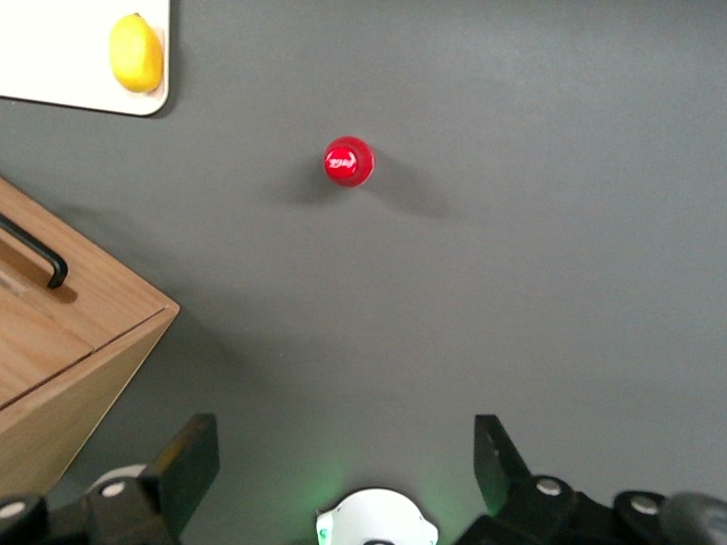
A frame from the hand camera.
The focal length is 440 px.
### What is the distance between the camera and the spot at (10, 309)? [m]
0.411 meters from the camera.

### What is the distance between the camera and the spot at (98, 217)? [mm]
The spot at (98, 217) sits about 582 millimeters away.

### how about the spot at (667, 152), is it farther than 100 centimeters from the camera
no

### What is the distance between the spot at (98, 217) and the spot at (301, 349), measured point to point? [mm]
I get 327 millimeters.

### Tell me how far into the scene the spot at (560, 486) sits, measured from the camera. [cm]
Close to 9.4 centimeters.

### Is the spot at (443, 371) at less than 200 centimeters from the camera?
yes

